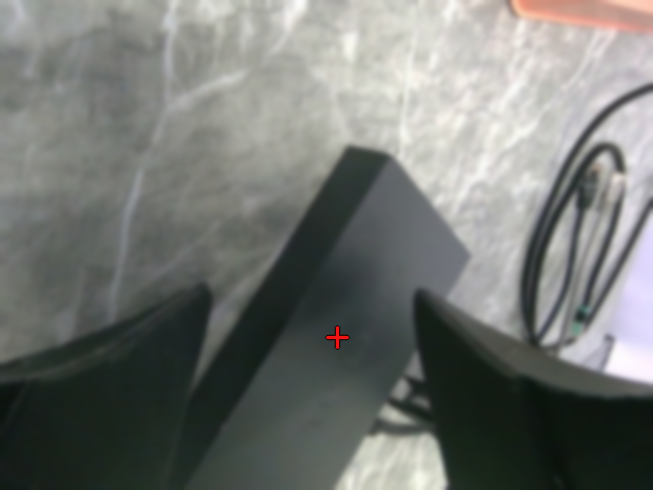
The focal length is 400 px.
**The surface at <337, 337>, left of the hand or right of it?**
Right.

